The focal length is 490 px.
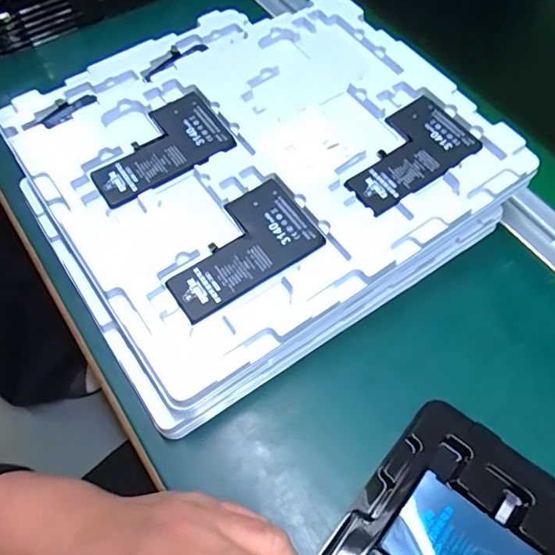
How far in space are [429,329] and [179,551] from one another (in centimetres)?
20.2

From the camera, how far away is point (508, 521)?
0.266 meters

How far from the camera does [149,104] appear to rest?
1.136 feet

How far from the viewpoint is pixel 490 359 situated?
0.316 m

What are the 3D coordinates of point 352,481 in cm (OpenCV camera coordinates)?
(4.4, 11.9, 28.1)

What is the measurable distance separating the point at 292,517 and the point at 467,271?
0.658ft

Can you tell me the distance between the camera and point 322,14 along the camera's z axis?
15.41 inches

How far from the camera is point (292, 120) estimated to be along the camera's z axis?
0.341 m

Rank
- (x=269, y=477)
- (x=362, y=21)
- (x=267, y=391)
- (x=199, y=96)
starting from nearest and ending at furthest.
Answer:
(x=269, y=477) → (x=267, y=391) → (x=199, y=96) → (x=362, y=21)

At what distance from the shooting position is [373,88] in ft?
1.153

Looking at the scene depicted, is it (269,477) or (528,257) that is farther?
(528,257)

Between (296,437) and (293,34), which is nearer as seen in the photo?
(296,437)

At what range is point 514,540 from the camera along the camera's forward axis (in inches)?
10.10

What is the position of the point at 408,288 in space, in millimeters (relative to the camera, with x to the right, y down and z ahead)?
(90, 8, 340)

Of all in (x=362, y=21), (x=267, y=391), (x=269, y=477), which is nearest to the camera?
(x=269, y=477)

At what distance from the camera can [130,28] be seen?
480 millimetres

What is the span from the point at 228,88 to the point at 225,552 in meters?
0.293

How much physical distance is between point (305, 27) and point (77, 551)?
1.268ft

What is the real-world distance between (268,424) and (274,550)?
81 mm

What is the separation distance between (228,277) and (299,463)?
0.117 metres

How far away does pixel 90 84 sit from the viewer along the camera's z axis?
385mm

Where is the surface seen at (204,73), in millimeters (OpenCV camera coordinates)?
(-54, -150, 362)

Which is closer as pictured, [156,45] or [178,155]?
[178,155]
